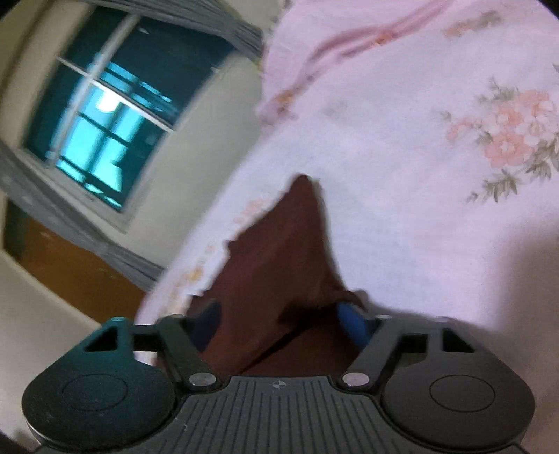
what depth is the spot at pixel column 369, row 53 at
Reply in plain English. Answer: Somewhere near 33.9cm.
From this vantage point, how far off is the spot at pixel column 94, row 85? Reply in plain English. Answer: Looks like 130.2cm.
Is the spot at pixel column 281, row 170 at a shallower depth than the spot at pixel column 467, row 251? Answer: Nope
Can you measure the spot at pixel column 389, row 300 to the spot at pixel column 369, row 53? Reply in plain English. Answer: Estimated: 41.9cm.
